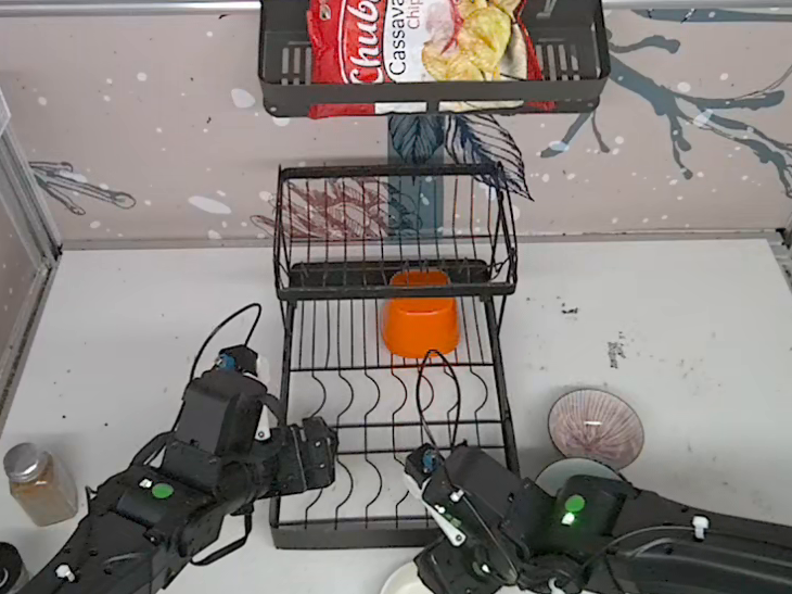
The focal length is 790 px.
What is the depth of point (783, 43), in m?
1.03
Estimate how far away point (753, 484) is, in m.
0.97
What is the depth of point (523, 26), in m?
0.89
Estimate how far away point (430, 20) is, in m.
0.88
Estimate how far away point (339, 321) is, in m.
1.10
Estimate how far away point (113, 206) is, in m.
1.22
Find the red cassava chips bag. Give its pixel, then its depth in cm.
(390, 36), 88.8 cm
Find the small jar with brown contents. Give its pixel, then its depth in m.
(36, 481), 0.872 m
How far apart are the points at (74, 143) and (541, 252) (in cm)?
71.5
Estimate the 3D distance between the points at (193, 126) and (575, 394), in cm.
64.5
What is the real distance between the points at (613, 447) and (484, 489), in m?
0.40
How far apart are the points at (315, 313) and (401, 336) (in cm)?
13.7
